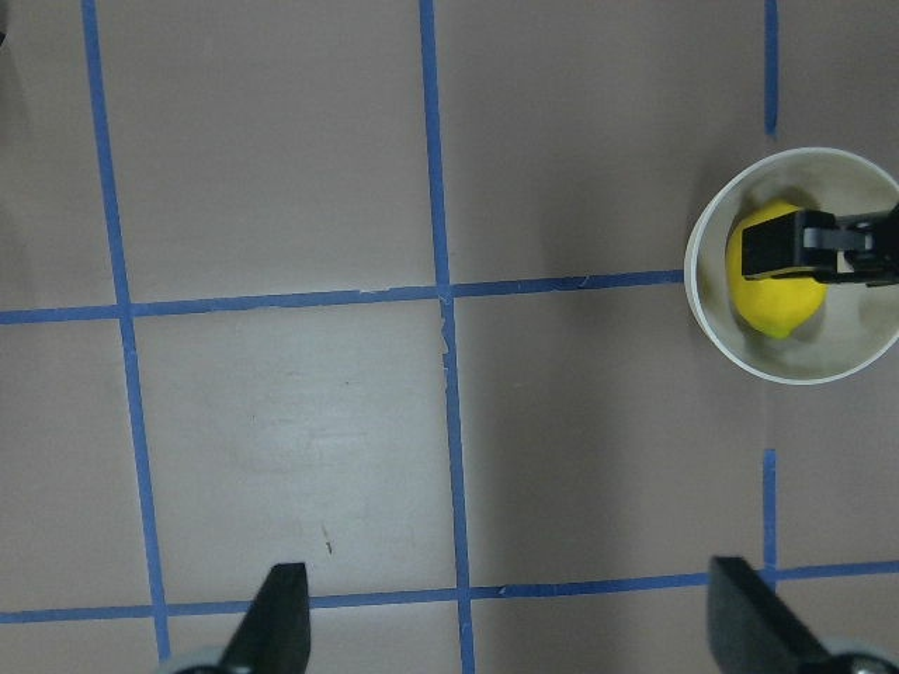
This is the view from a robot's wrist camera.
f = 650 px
What move in the plane perpendicular to the gripper's axis makes the tool tip face the lemon head-on in inches?
Shift 7.8 inches to the right and 1.9 inches up.
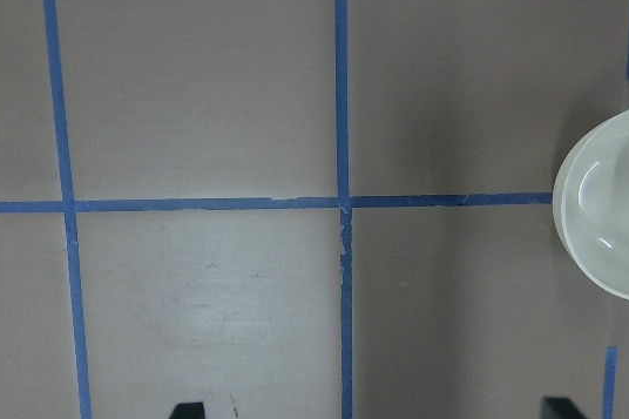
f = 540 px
What move in the plane perpendicular to the gripper's axis makes the tool tip face the bowl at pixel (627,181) head-on in inches?
Shift 9.5 inches to the right and 2.0 inches up.
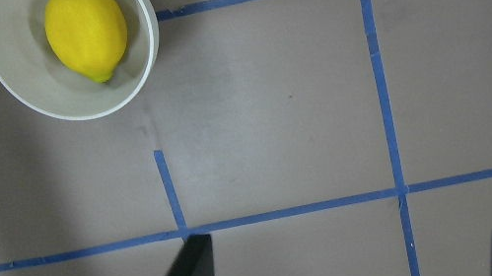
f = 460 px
What move in the plane perpendicular to the gripper's axis makes the tool tip face the lemon head-on in inches?
Shift 8.3 inches to the left and 3.1 inches up.
